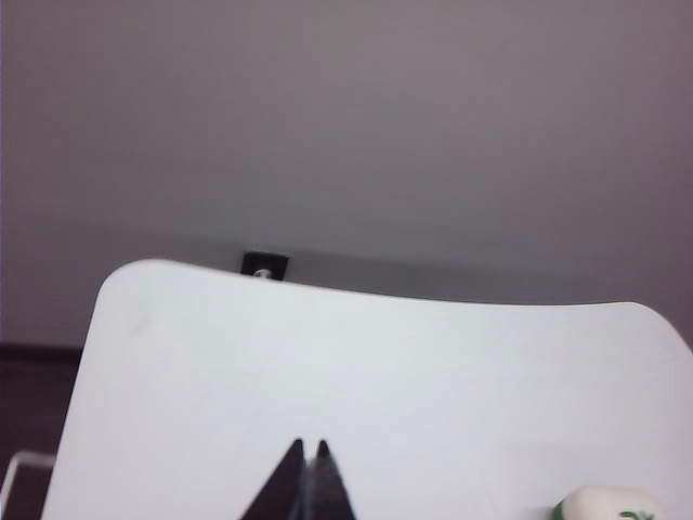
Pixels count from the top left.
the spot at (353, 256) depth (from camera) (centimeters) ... 96.8
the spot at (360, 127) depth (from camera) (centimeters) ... 76.8
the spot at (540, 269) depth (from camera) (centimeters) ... 106.7
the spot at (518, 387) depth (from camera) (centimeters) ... 52.2
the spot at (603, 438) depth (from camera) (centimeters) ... 50.4
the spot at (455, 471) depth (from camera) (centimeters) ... 43.1
